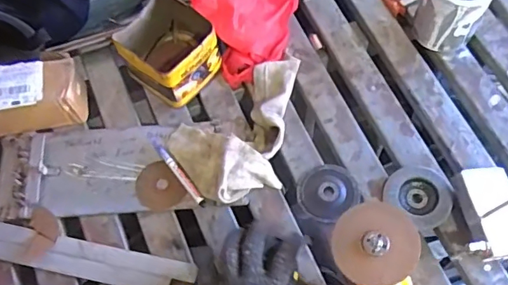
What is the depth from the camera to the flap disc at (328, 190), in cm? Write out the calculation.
Opposite edges: (295, 194), (360, 194)
Physical size across the view ≈ 9.4 cm
Apparent size = 360 - 295 = 65 px
Focal length ≈ 490 px
Distance from the camera = focal length × physical size / apparent size = 490 × 9.4 / 65 = 70.9 cm
